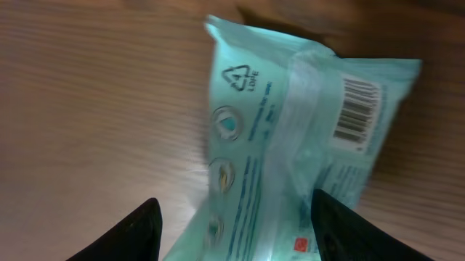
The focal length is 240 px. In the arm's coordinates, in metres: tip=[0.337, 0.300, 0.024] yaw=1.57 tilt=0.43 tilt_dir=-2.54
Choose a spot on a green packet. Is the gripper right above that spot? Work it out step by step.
Green packet: at (304, 102)
Where the gripper would land: (236, 204)
Error right in the picture: about 0.027 m
Error up in the picture: about 0.046 m
Picture right, in the arm's axes = (cos(yaw), sin(yaw)) = (cos(1.57), sin(1.57)) = (0.001, 1.000)
Picture up, in the arm's axes = (-sin(yaw), cos(yaw)) = (-1.000, 0.001)
Move = error right * picture right + error up * picture up = 0.027 * (0.001, 1.000) + 0.046 * (-1.000, 0.001) = (-0.046, 0.027) m
Goal = tip + move = (0.337, 0.300) + (-0.046, 0.027) = (0.291, 0.327) m
Length of the move = sqrt((-0.046)^2 + 0.027^2) = 0.053 m
Lined up (within 0.02 m)? 0.053 >= 0.02, so no
